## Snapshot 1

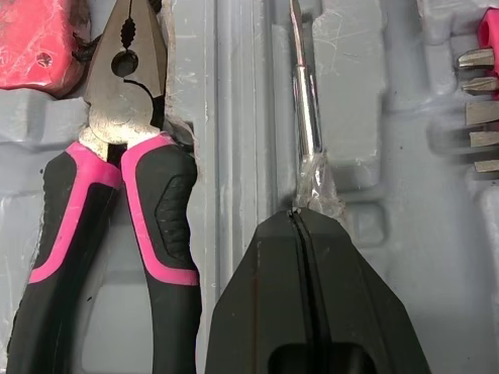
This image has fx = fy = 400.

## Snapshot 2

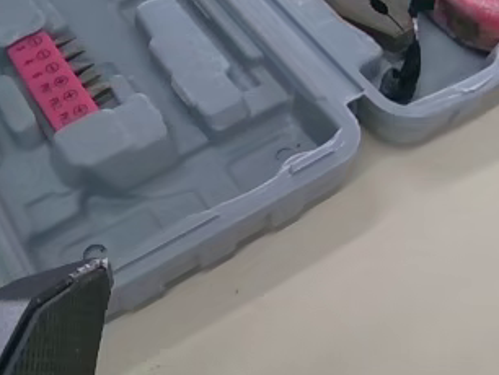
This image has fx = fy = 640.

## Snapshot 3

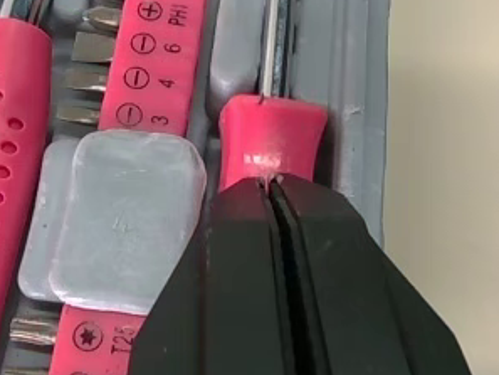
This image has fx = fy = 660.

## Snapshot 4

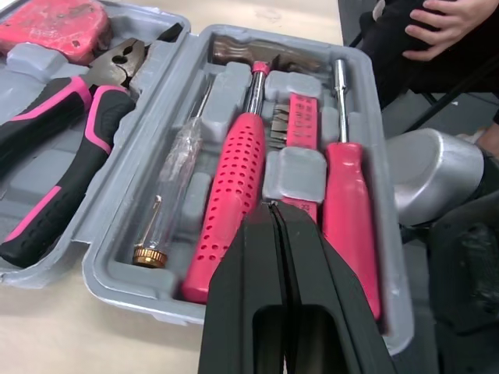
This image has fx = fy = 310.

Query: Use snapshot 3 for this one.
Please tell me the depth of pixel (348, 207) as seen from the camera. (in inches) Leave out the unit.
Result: 3.3
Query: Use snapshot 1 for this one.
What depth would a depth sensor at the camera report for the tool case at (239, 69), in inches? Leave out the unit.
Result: 4.6
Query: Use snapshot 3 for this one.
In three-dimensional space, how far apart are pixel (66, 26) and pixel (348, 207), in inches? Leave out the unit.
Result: 3.0
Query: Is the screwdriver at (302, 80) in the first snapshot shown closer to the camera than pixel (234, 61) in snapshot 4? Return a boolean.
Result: true
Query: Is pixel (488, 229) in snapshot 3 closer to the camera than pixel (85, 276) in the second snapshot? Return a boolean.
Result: false
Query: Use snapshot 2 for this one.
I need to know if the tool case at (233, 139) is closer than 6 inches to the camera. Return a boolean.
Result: false
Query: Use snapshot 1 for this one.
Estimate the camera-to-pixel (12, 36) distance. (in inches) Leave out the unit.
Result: 5.5
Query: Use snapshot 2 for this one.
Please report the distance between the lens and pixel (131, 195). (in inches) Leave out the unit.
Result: 8.1
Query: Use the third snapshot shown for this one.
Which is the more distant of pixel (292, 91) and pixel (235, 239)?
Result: pixel (292, 91)
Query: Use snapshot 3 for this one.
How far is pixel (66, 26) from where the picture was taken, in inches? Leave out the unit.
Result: 5.2
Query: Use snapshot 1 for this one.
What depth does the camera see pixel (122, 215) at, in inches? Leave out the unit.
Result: 5.0
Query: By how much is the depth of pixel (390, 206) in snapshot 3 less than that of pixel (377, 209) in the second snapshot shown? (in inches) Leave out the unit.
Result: 3.1
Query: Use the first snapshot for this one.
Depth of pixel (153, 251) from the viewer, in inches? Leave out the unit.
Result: 4.3
